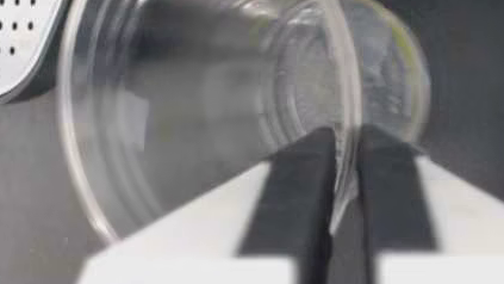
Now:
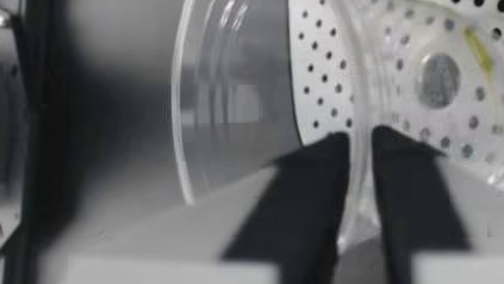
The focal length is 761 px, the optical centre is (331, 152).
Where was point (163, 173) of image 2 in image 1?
out of view
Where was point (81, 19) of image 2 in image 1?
out of view
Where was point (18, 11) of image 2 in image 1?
out of view
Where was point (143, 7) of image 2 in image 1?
out of view
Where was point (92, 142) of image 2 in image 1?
out of view
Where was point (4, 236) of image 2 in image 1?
out of view
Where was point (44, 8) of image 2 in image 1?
out of view
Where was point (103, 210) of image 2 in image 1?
out of view
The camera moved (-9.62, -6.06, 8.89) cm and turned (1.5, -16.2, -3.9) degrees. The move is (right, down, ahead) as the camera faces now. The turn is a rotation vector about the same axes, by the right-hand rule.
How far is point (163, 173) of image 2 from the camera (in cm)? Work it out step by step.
In image 1: out of view, so can't triangulate
Depth ≈ 43.4 cm
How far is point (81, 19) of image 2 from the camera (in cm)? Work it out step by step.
In image 1: out of view, so can't triangulate
Depth ≈ 52.0 cm
